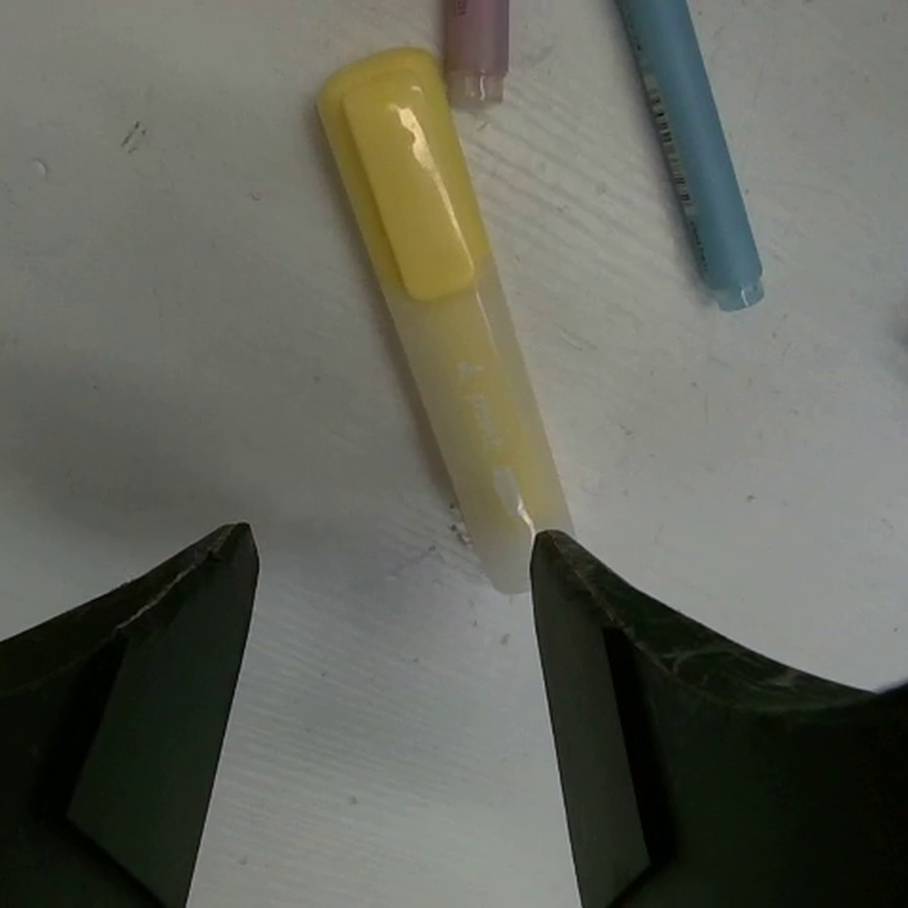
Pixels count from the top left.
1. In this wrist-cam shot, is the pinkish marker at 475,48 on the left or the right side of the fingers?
right
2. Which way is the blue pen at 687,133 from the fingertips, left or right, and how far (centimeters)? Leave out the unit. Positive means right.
+6.0
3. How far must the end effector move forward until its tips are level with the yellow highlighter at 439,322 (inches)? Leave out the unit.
1.4
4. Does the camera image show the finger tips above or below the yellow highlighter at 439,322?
below
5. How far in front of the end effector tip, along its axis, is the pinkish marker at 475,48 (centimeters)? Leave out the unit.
6.8
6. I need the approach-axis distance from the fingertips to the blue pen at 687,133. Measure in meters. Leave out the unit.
0.065
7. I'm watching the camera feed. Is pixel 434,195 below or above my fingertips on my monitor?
above
